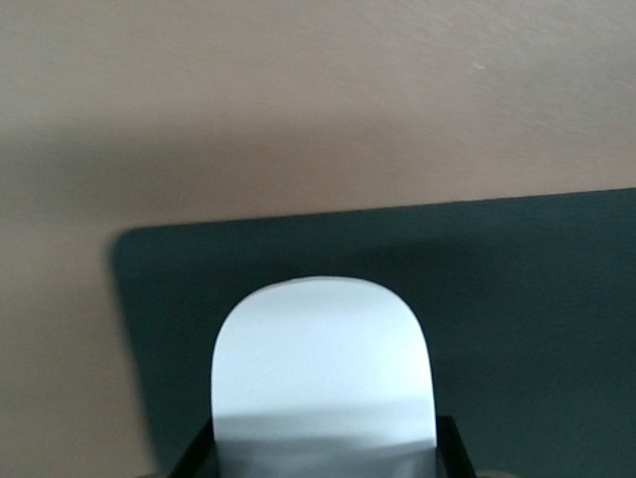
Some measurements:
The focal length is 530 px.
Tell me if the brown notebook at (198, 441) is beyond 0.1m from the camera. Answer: There isn't a brown notebook in this view.
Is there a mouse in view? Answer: yes
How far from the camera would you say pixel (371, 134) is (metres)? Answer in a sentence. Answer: The camera is 0.168m from pixel (371, 134).
